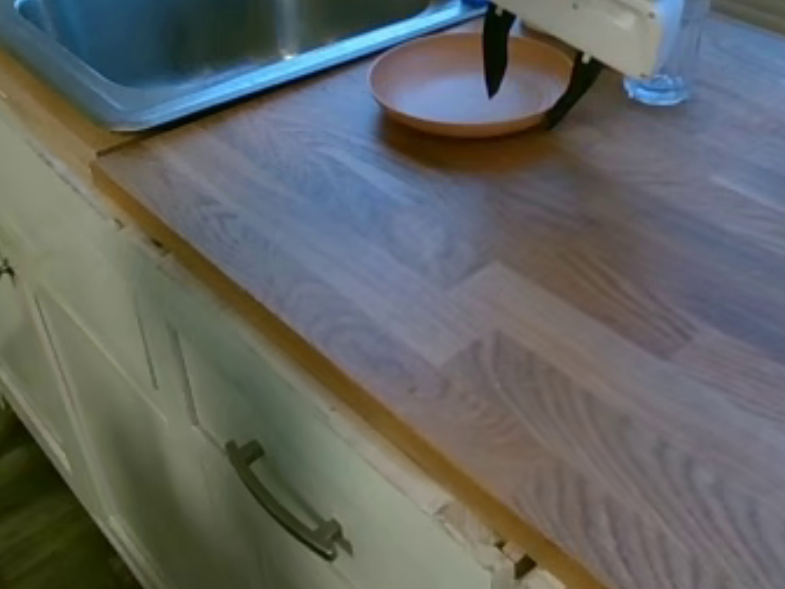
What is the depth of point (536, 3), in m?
0.728
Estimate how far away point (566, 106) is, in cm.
77.3
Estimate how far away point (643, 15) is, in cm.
68.1
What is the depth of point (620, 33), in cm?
70.2
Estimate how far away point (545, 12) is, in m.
0.728
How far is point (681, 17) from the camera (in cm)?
69.1
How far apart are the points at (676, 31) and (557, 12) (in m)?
0.094
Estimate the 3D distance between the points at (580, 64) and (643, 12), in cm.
8.2
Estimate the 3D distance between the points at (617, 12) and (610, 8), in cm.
0.6
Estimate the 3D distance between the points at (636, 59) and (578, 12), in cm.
5.8
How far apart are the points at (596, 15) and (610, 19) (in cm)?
1.2
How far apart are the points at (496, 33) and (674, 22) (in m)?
0.161
